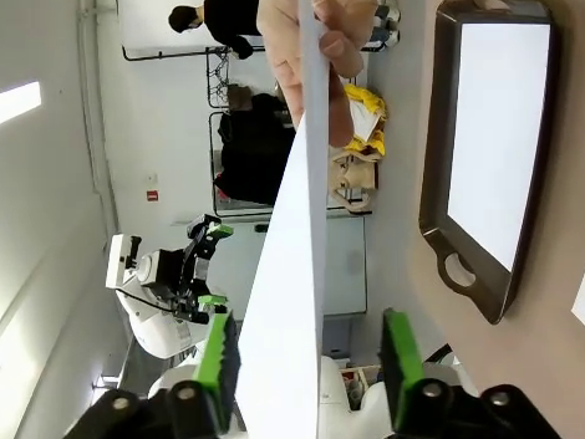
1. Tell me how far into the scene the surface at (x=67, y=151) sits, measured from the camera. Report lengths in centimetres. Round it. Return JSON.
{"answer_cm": 339}
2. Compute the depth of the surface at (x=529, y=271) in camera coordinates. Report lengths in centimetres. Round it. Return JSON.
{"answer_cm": 48}
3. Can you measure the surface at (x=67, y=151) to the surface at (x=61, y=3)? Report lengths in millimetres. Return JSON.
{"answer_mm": 1263}
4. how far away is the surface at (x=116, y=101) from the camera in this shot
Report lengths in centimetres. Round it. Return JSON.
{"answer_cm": 405}
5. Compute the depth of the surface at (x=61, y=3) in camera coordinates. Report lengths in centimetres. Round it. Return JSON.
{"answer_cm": 310}
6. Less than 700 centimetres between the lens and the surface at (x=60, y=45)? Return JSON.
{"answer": true}
